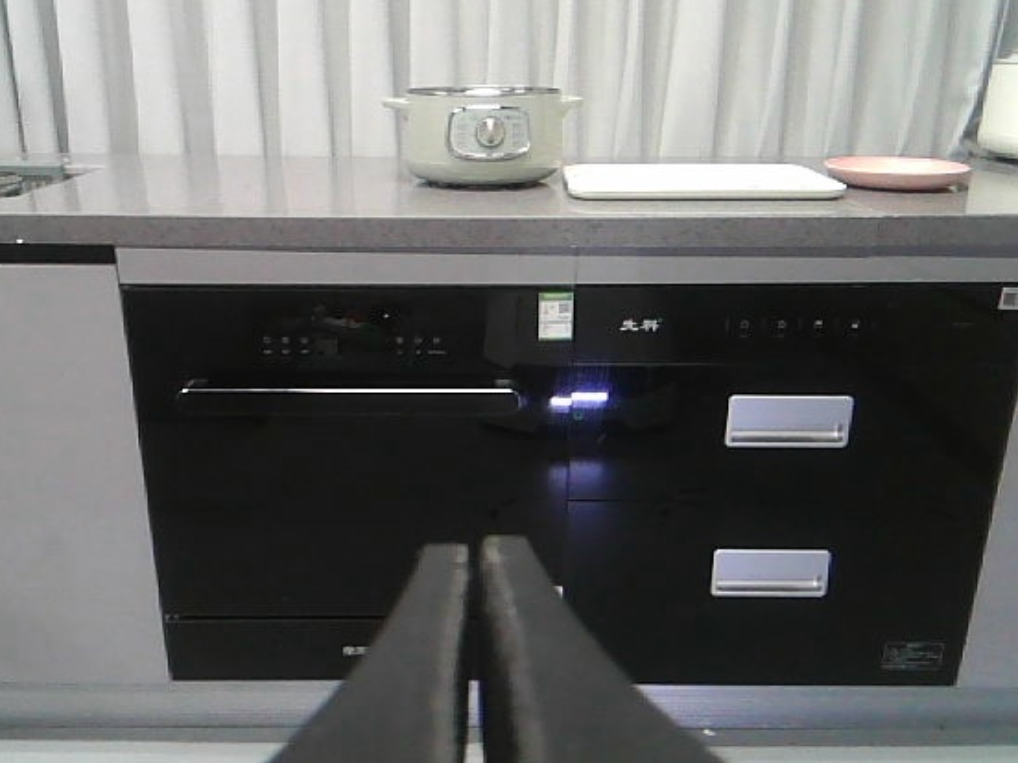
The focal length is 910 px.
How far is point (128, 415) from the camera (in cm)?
123.9
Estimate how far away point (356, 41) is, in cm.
167.8
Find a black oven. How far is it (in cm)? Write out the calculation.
Pixel: (744, 474)
Opposite edges: (146, 483), (994, 483)
Span in pixels = 994 - 146 = 848 px
Physical span ≈ 117.3 cm
Depth = focal length · physical span / span in pixels = 910 · 117.3 / 848 = 125.9 cm
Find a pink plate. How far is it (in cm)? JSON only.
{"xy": [867, 176], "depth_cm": 130.4}
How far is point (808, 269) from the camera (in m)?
1.168
